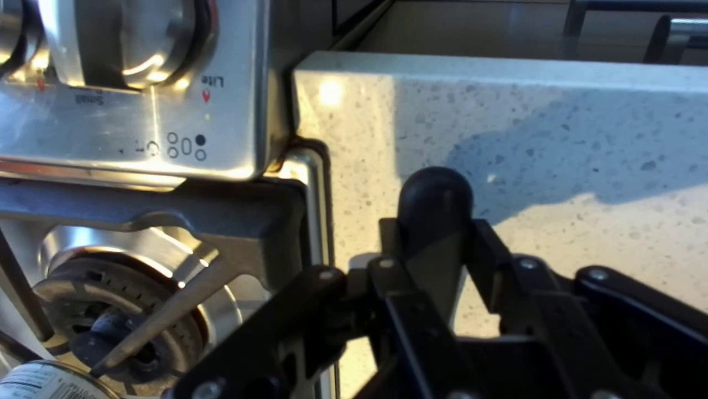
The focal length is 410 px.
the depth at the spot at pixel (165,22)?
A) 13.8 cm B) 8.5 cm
A
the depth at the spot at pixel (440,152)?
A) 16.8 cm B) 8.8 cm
A
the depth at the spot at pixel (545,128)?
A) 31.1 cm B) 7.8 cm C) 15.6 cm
C
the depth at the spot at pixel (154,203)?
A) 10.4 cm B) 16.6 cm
B
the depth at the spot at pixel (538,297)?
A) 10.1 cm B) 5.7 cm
A
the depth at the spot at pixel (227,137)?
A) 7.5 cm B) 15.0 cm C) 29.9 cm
B
